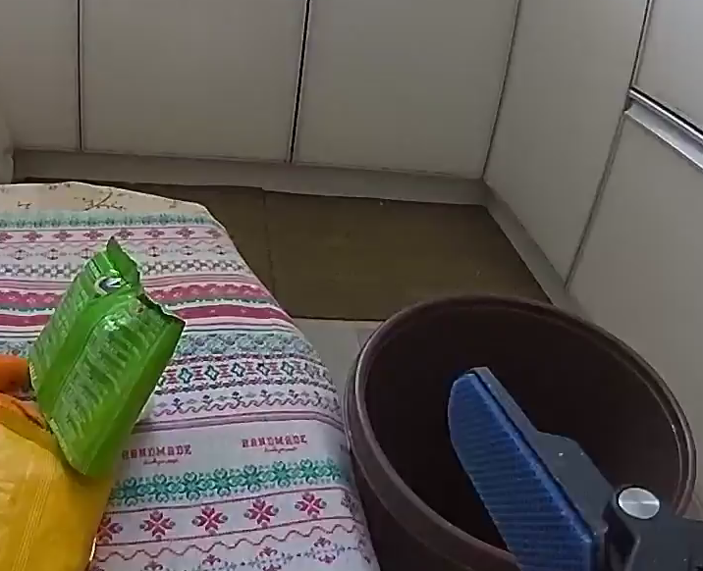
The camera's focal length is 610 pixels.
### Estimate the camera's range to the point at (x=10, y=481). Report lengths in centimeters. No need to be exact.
Approx. 26 centimetres

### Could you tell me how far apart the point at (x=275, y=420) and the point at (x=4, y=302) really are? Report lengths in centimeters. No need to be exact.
Approx. 24 centimetres

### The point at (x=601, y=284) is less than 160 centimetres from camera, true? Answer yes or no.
Yes

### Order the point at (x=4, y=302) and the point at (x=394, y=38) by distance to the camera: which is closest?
The point at (x=4, y=302)

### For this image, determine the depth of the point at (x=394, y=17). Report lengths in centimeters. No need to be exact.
Approx. 103 centimetres

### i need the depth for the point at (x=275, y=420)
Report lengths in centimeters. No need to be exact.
Approx. 38 centimetres

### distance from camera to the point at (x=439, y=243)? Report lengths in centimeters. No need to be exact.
Approx. 118 centimetres

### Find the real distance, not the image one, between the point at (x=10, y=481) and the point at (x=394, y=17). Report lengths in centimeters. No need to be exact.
Approx. 100 centimetres

